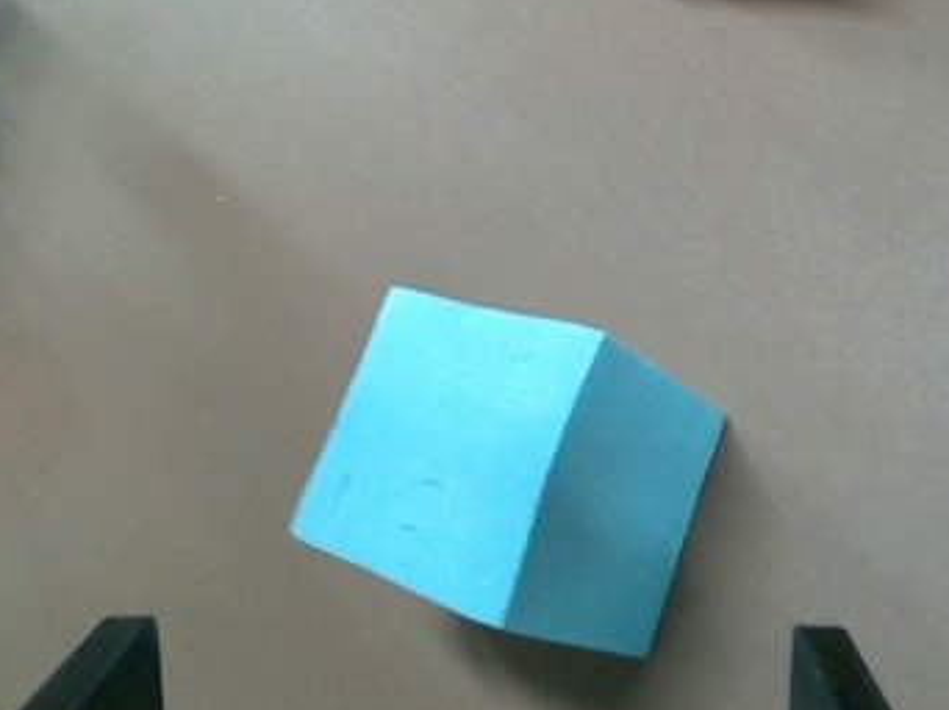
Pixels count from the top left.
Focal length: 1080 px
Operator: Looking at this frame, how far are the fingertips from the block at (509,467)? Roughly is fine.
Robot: It measures 5 centimeters.
